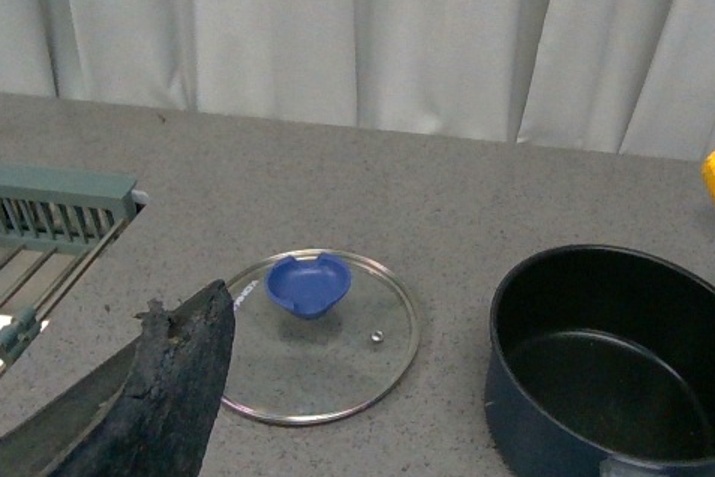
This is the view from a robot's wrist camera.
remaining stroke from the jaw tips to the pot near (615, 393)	22 centimeters.
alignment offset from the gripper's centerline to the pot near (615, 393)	13 centimeters right, 27 centimeters down.
